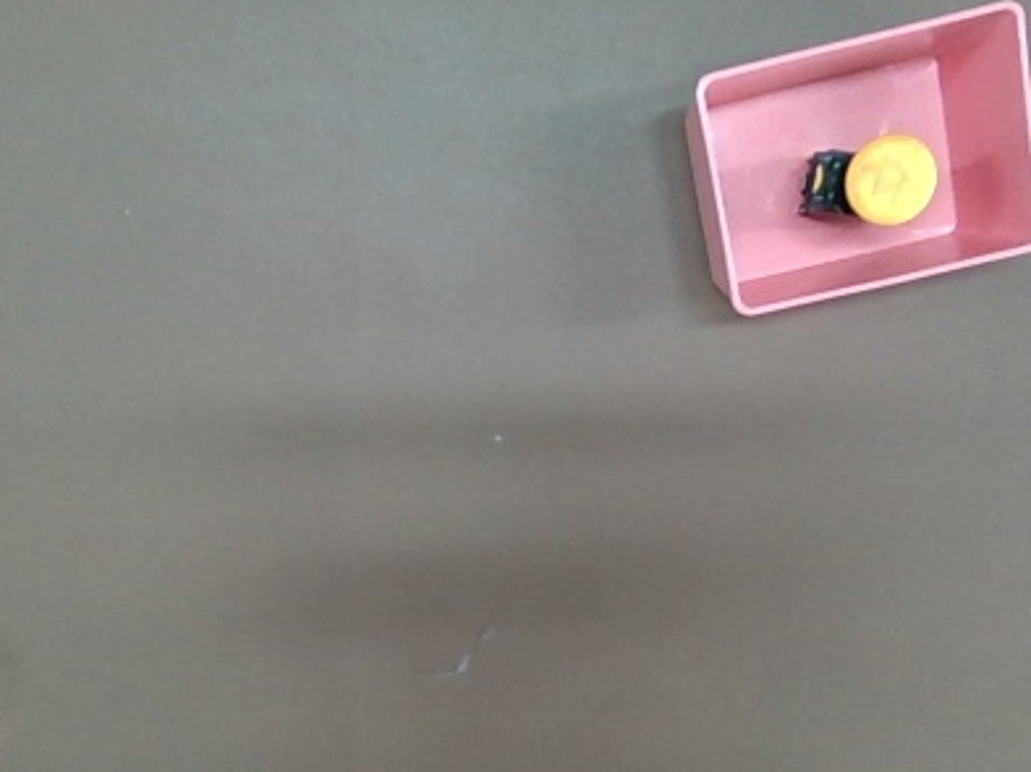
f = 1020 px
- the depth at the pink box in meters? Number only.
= 0.497
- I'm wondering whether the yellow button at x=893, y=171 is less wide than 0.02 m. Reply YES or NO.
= NO
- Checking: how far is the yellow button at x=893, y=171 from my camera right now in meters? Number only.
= 0.437
